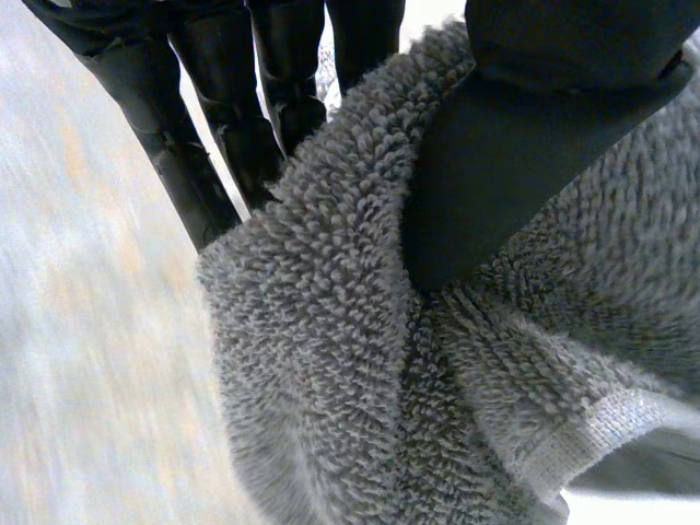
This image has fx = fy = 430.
Question: Checking: how far is the spot at pixel column 121, row 322 from my camera right now?
Answer: Looks like 57.2 cm.

Question: If I drew a straight line from the spot at pixel column 183, row 286 to the spot at pixel column 121, row 322, how long would it be?
Answer: Just about 9.1 cm.

Question: Give an estimate of the distance between the spot at pixel column 136, row 491 and the spot at pixel column 127, row 451.
Answer: roughly 5.1 cm

Question: So how far away from us is the spot at pixel column 98, row 178 in this picture?
Answer: Its depth is about 59.8 cm.

Question: Tell me how far into the scene the spot at pixel column 183, row 286 sits, measured from the camera.
Answer: That's 59.6 cm.

Question: distance from camera to the spot at pixel column 136, row 491?
Answer: 53.7 cm from the camera.

Question: Distance of the spot at pixel column 127, row 451 from the lens?
Answer: It's about 54.5 cm away.

